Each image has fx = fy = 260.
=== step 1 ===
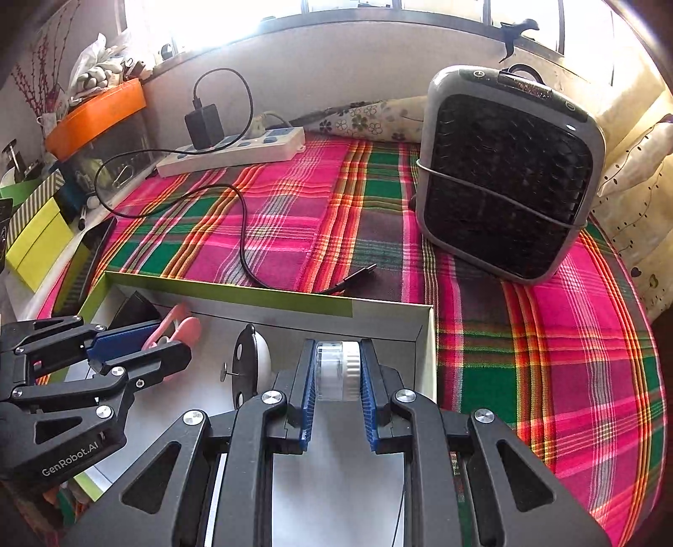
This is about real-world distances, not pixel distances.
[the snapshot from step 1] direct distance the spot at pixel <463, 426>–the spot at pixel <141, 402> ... 0.18 metres
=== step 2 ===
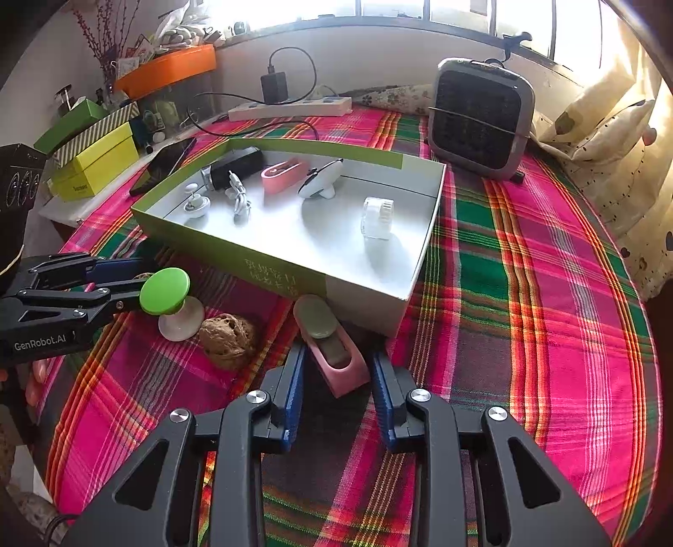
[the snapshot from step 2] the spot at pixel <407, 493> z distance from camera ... 0.08 metres
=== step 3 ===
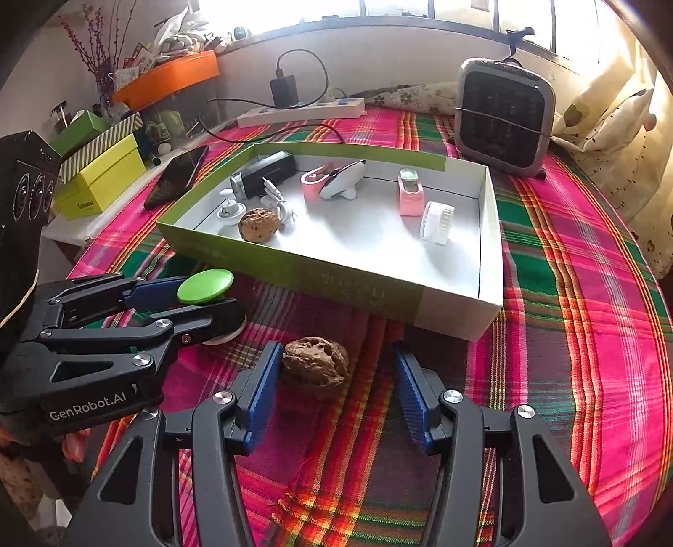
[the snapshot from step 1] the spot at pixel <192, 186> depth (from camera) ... 0.30 metres
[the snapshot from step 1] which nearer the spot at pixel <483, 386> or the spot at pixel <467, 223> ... the spot at pixel <483, 386>
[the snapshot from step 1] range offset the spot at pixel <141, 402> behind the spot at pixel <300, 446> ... 0.05 metres
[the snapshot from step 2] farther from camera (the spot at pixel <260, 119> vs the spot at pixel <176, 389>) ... the spot at pixel <260, 119>
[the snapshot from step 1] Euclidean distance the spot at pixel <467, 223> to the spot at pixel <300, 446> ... 0.15 metres
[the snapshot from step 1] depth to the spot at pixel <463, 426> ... 0.07 metres
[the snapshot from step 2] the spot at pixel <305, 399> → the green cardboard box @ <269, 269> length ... 0.07 metres
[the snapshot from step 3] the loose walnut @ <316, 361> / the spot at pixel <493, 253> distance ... 0.11 metres
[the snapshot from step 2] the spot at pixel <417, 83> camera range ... 0.39 metres
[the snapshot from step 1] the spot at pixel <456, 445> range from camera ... 0.06 metres
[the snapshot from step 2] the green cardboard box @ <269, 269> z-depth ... 0.13 metres
